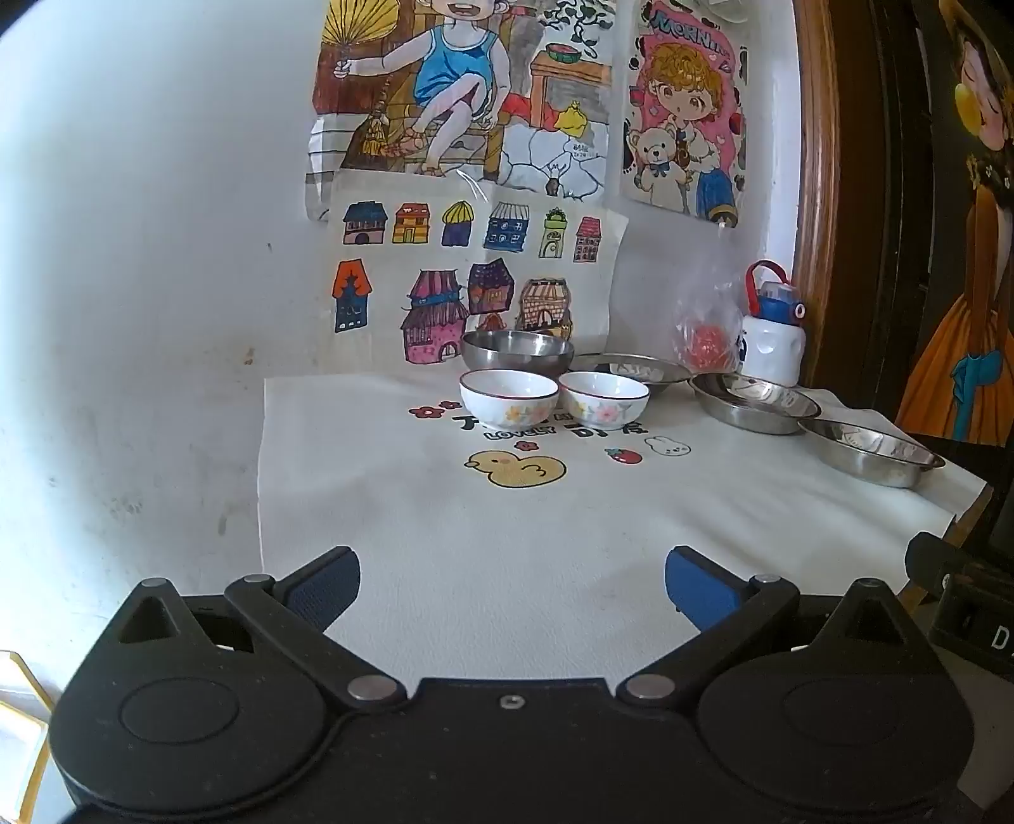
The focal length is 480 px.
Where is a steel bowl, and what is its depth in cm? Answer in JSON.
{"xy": [480, 353], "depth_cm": 46.9}
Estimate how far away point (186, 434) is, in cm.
45.8
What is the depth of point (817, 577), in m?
0.232
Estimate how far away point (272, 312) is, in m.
0.456
